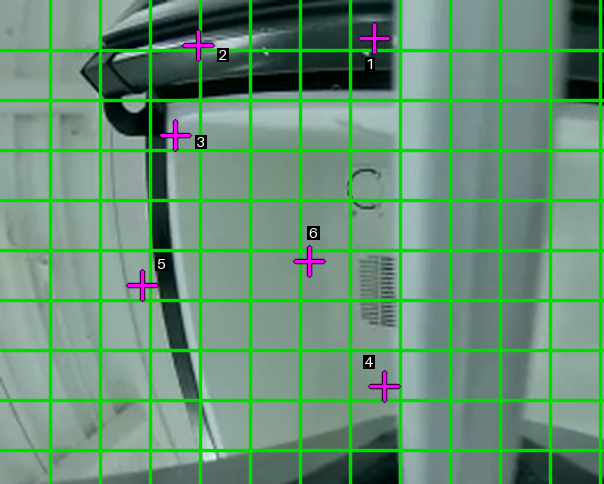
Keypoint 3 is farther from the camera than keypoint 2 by 2.7 inches.
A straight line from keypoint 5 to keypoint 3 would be 71.6 inches long.
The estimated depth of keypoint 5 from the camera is 73.7 inches.
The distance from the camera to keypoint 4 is 17.1 inches.
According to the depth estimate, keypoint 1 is 4.8 inches from the camera.
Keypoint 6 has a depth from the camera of 15.6 inches.
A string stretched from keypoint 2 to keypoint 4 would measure 16.4 inches.
